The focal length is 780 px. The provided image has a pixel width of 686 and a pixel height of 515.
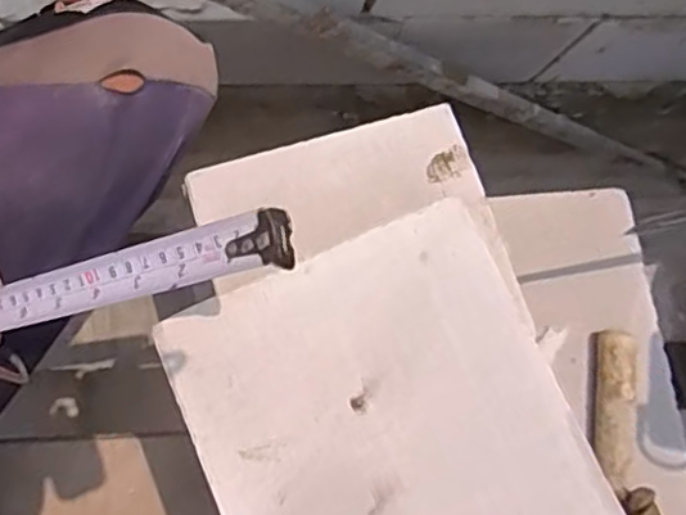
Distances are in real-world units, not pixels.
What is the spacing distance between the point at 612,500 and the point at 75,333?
1.717ft

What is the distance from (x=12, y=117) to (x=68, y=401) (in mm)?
409

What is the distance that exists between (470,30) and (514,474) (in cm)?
48.0

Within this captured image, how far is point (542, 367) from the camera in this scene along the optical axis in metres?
0.470

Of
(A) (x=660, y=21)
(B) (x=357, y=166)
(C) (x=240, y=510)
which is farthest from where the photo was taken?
(A) (x=660, y=21)

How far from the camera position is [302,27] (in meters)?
0.661

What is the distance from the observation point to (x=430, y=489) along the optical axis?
452 millimetres

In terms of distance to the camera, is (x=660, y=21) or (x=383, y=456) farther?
(x=660, y=21)

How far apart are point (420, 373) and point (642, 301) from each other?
1.416 ft

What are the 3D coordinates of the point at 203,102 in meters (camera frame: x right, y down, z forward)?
(-0.096, -0.107, 0.521)

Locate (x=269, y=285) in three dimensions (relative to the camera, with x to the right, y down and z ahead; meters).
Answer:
(-0.043, 0.015, 0.451)

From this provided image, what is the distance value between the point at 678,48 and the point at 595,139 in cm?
29.9

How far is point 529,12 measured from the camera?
2.479 ft

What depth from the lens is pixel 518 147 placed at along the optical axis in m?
1.261

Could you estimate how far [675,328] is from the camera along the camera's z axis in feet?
3.016

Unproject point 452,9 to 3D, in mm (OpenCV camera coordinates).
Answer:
(104, -238, 738)

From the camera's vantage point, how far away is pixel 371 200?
1.813ft

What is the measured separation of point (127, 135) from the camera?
47.6cm

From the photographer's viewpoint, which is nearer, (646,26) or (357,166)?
(357,166)

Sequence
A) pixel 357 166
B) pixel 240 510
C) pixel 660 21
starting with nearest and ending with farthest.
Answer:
1. pixel 240 510
2. pixel 357 166
3. pixel 660 21

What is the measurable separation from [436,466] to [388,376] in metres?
0.052

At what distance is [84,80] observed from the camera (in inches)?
18.00

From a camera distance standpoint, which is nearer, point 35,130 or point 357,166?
point 35,130
